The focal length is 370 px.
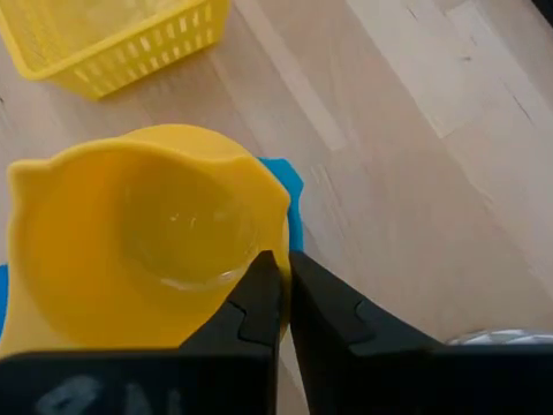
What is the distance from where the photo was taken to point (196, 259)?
131 mm

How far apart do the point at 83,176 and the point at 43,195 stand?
0.012 meters

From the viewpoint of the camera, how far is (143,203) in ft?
0.410

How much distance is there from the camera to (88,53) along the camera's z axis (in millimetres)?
161

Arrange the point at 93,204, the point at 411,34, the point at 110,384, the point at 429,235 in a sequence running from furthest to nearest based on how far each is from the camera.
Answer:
the point at 411,34 > the point at 429,235 > the point at 93,204 > the point at 110,384

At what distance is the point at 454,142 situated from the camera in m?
0.222

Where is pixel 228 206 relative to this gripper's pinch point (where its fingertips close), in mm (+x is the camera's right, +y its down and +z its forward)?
(-19, -19, 17)

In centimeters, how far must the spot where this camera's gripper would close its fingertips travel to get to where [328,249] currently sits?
10.1

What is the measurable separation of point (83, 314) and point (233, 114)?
0.466ft

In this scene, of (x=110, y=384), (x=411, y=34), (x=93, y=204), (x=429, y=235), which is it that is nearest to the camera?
(x=110, y=384)

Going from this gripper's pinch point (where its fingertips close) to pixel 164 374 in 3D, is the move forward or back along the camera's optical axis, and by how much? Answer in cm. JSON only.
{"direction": "back", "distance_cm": 7.6}

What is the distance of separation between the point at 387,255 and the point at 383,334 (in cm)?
15.2

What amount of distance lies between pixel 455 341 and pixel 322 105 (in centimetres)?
14.7

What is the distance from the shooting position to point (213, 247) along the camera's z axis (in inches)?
5.14

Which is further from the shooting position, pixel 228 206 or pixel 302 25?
pixel 302 25

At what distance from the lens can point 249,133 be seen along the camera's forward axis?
216 mm

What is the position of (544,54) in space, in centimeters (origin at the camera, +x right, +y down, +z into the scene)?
(16.0, -9.1, 23.4)

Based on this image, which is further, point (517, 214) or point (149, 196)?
point (517, 214)

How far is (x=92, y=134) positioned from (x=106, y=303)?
5.16 inches

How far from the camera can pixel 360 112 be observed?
222 mm

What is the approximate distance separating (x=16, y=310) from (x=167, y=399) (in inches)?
3.72

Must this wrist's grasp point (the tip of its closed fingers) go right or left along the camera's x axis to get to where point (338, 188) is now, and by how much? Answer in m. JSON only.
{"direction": "right", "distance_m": 0.031}

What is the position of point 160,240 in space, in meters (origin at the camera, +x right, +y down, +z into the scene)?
(-0.041, 0.012, 0.130)

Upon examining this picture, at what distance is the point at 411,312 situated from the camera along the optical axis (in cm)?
20.4

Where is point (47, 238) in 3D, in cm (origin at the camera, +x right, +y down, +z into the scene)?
(-6.7, 0.9, 10.5)

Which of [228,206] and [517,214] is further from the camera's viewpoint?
[517,214]

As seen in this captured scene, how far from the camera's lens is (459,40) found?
233 millimetres
